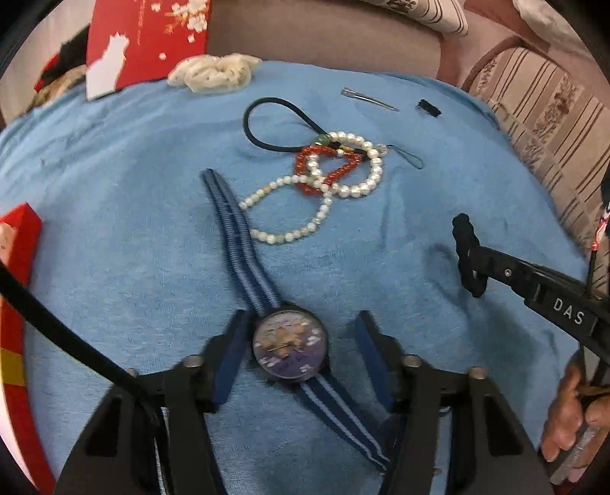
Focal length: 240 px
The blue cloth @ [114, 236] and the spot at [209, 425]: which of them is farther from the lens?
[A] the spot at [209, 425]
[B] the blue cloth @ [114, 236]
B

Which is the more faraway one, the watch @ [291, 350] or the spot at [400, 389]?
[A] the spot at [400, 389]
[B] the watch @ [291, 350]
B

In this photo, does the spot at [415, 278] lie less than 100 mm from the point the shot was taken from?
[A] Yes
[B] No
B

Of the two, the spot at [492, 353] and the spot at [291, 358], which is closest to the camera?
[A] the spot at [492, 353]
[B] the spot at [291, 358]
B

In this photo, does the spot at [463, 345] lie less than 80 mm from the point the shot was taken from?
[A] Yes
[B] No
B

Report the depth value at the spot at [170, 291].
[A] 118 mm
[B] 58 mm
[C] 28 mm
A

